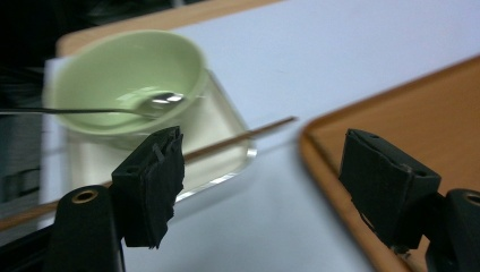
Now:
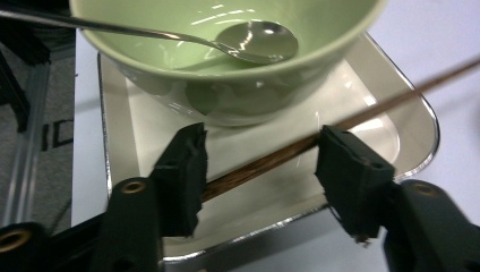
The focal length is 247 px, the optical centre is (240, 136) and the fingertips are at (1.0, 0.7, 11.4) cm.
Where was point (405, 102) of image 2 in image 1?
[244, 140]
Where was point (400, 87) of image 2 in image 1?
[241, 128]
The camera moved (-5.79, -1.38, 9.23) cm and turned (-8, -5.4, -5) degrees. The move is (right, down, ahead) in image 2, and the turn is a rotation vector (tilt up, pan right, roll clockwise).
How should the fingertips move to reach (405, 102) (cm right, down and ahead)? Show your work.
In image 1: (244, 140)
Lens distortion: small
Corrected for the turn = (244, 140) rotated by (8, 5.4, 5) degrees = (269, 107)
Shift in x = 269 − 405 = -136 px
Pixels from centre = 269 − 240 = 29 px
Depth = (focal length × move right − pixels from centre × move ahead) ÷ shift = (247 × (-5.79) − 29 × 9.23) ÷ (-136) = (-1430.13 − 267.67) ÷ (-136) = -1697.8 ÷ (-136) = 12.5 cm
Right of the camera ≈ 8.5 cm
Down from the camera ≈ -1.7 cm
Offset = (right, down, depth) − fingertips = (8.5, -1.7, 12.5) − (1.0, 0.7, 11.4) = (7.5, -2.4, 1.1) cm
Between the fingers? no
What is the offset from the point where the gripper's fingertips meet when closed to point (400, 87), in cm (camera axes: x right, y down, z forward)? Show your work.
In image 1: (241, 128)
Lens distortion: small
Corrected for the turn = (241, 128) rotated by (8, 5.4, 5) degrees = (267, 94)
Shift in x = 267 − 400 = -133 px
Pixels from centre = 267 − 240 = 27 px
Depth = (focal length × move right − pixels from centre × move ahead) ÷ shift = (247 × (-5.79) − 27 × 9.23) ÷ (-133) = (-1430.13 − 249.21) ÷ (-133) = -1679.34 ÷ (-133) = 12.6 cm
Right of the camera = (x − centre x) × depth ÷ focal length = (400 − 240) × 12.6 ÷ 247 = 8.2 cm
Down from the camera = (y − centre y) × depth ÷ focal length = (87 − 136) × 12.6 ÷ 247 = -2.5 cm
Offset = (right, down, depth) − fingertips = (8.2, -2.5, 12.6) − (1.0, 0.7, 11.4) = (7.2, -3.2, 1.2) cm
Between the fingers? no
